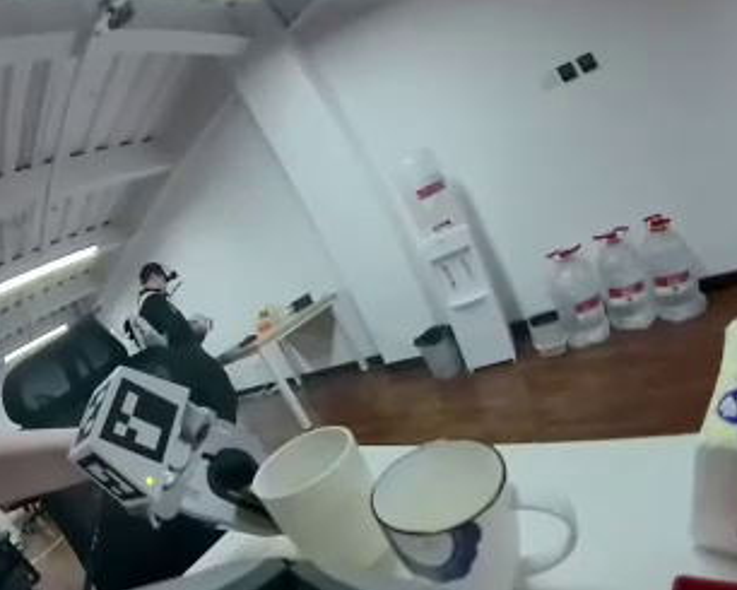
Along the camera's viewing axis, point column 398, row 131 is 2.42 metres out.
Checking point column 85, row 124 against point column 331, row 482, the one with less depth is point column 331, row 482.
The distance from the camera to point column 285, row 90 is 2.52 metres.
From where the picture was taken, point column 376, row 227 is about 2.59 metres away.
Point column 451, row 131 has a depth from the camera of 2.28 metres.
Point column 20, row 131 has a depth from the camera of 2.00 metres.
